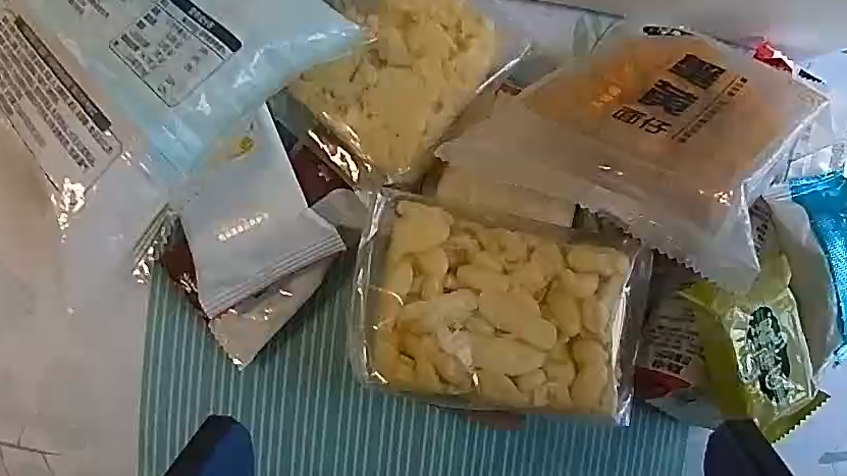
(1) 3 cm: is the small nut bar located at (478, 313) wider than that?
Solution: yep
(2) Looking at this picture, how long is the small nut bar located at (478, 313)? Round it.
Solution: About 10 cm, I think.
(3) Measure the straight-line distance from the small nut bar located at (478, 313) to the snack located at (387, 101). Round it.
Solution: Approximately 9 cm.
